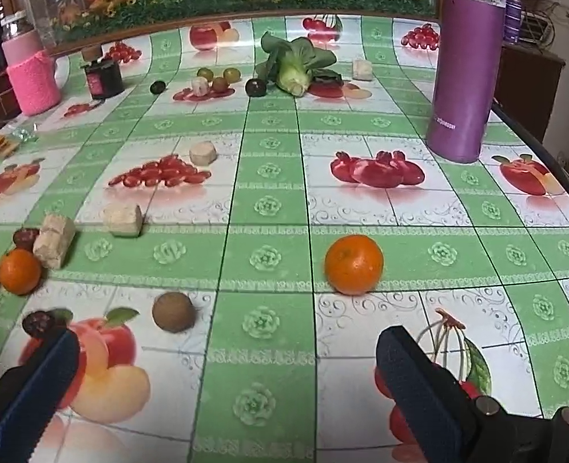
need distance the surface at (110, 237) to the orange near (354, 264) approx. 178 millimeters
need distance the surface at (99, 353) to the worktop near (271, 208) approx. 160 millimeters
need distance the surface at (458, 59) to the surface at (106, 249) approx. 338 millimeters
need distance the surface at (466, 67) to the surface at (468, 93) approx. 25 millimeters
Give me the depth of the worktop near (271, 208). approx. 266 millimeters
